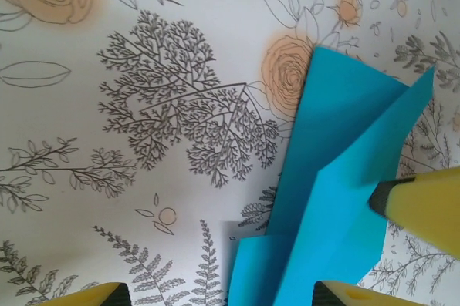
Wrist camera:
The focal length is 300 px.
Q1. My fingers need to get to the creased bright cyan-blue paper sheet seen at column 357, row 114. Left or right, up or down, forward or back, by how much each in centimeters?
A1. 7.3 to the right / 3.6 up / 9.0 forward

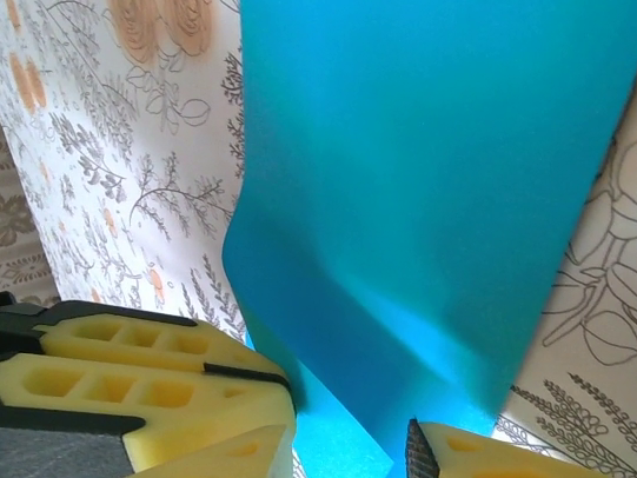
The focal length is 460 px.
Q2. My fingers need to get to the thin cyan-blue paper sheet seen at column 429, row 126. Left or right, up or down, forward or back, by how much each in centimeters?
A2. 1.4 to the right / 5.9 up / 2.0 forward

